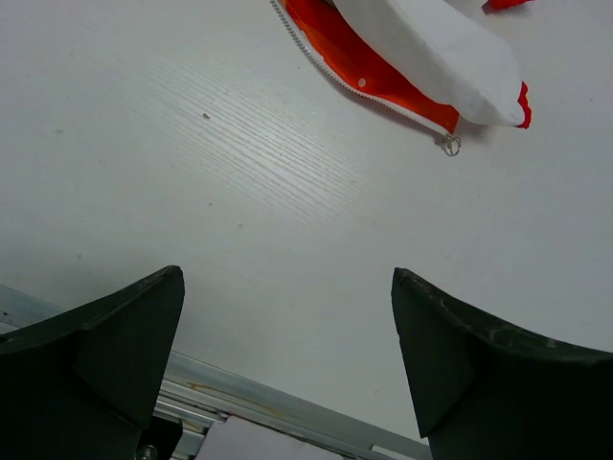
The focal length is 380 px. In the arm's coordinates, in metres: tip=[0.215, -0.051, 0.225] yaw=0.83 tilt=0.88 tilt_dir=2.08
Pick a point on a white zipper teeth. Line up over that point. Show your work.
White zipper teeth: pixel (297, 34)
Going straight down, the gripper lands at: (214, 238)
Error right in the image ≈ 0.079 m
Error up in the image ≈ 0.195 m
Image right, in the arm's axes = (cos(yaw), sin(yaw)) = (cos(0.83), sin(0.83)) = (0.675, 0.738)
Image up, in the arm's axes = (-sin(yaw), cos(yaw)) = (-0.738, 0.675)
Move = error right * image right + error up * image up = 0.079 * (0.675, 0.738) + 0.195 * (-0.738, 0.675) = (-0.091, 0.190) m
New position = tip + move = (0.215, -0.051) + (-0.091, 0.190) = (0.124, 0.139) m
Distance to move = sqrt((-0.091)^2 + 0.190^2) = 0.211 m
Lined up already (within 0.02 m)? 0.211 >= 0.02, so no
